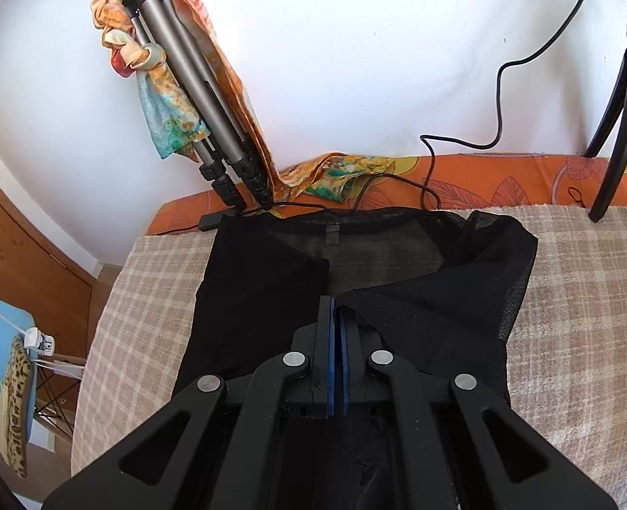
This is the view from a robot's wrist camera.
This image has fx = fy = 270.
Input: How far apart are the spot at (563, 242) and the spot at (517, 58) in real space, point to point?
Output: 13.8 cm
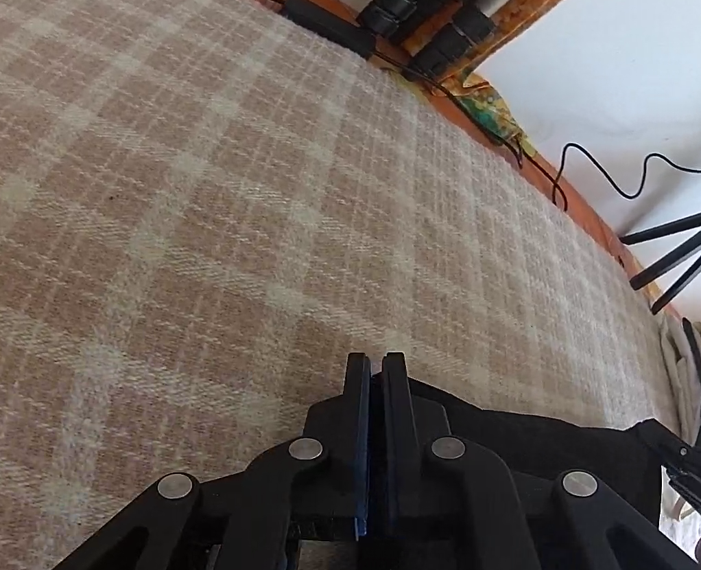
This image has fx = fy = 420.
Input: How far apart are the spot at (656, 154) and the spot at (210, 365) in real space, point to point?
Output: 41.2 cm
